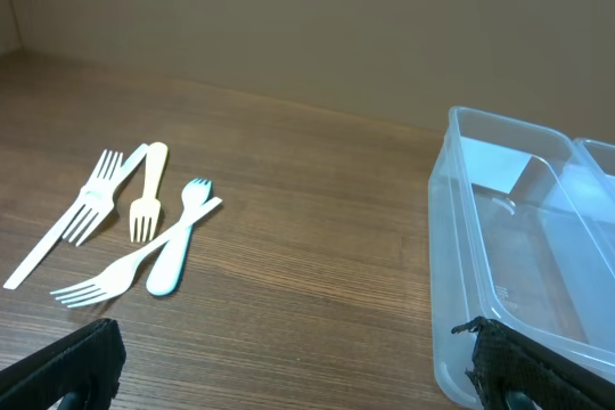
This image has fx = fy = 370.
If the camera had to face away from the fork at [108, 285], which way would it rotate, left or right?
Right.
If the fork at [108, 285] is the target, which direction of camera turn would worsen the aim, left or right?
Right.
